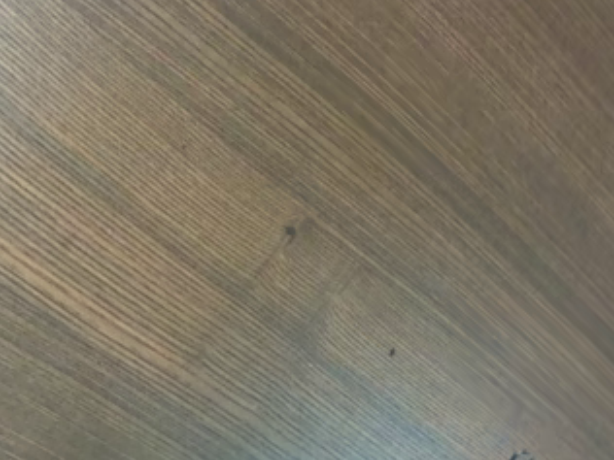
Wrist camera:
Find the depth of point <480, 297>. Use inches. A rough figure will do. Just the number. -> 13
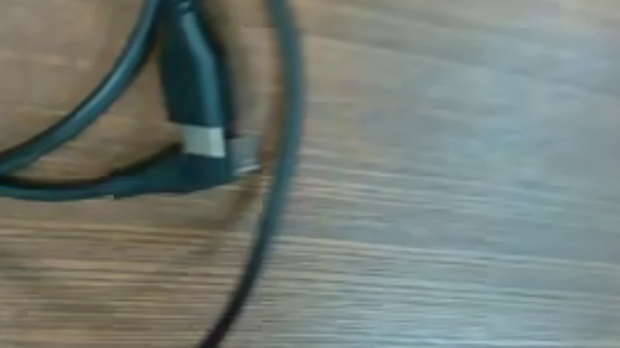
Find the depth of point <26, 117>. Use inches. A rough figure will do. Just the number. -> 8
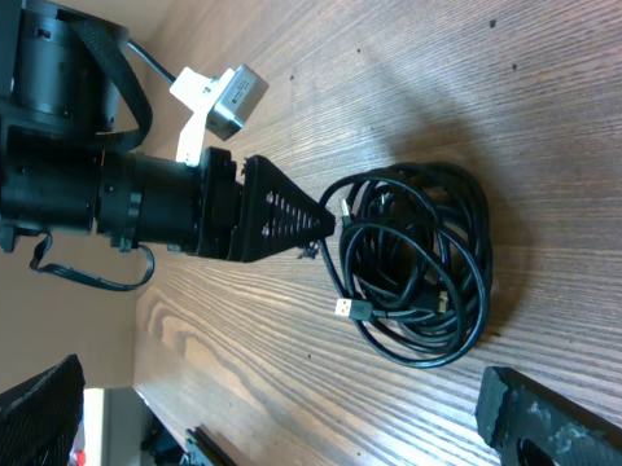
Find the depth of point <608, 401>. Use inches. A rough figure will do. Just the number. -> 8
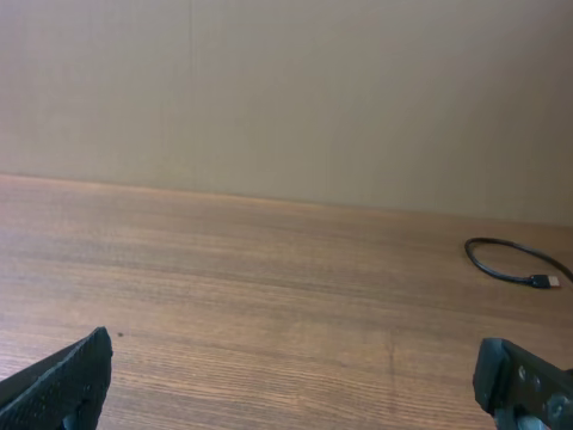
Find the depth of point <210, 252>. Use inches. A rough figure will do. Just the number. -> 19
